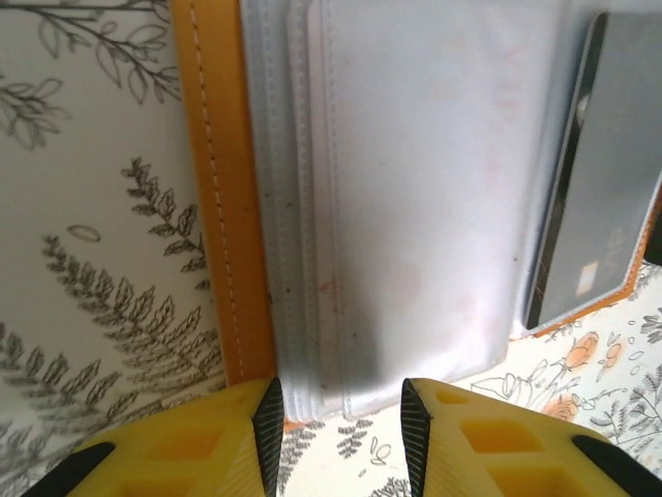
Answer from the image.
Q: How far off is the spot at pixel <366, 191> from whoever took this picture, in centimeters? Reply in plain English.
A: Looking through the camera, the spot at pixel <366, 191> is about 8.0 centimeters away.
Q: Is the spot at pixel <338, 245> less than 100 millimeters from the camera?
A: Yes
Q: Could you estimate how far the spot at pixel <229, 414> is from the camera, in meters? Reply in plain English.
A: Seen from the camera, the spot at pixel <229, 414> lies at a depth of 0.072 meters.
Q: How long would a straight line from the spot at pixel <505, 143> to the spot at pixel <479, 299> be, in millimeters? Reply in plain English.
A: The vector from the spot at pixel <505, 143> to the spot at pixel <479, 299> has a length of 40 millimeters.
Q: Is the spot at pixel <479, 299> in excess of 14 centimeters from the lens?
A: No
